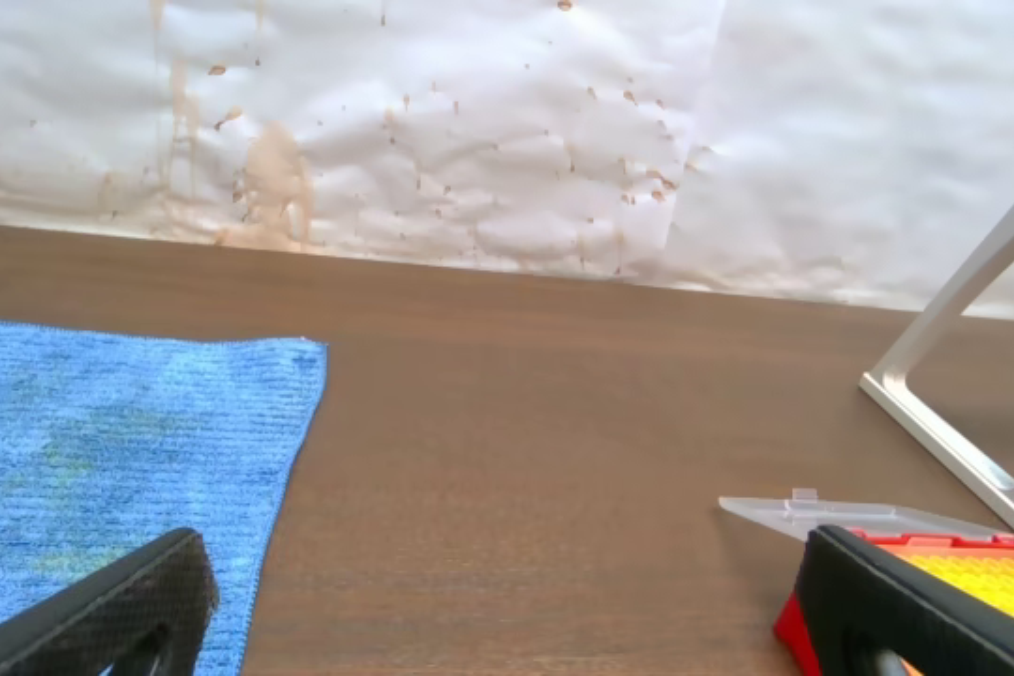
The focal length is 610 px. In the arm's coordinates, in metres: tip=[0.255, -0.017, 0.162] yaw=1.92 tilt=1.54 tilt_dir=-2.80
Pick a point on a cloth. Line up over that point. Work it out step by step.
Cloth: pixel (92, 440)
Where the gripper would land: below the picture
Offset right in the picture: about -0.210 m
Offset up in the picture: about 0.186 m
Picture right, in the arm's axes = (cos(yaw), sin(yaw)) = (cos(1.92), sin(1.92)) = (-0.342, 0.940)
Picture up, in the arm's axes = (-sin(yaw), cos(yaw)) = (-0.940, -0.342)
Move = offset right * picture right + offset up * picture up = -0.210 * (-0.342, 0.940) + 0.186 * (-0.940, -0.342) = (-0.103, -0.261) m
Goal = tip + move = (0.255, -0.017) + (-0.103, -0.261) = (0.152, -0.278) m
Distance to move = sqrt((-0.103)^2 + (-0.261)^2) = 0.281 m
Lined up already (within 0.02 m)? 0.281 >= 0.02, so no
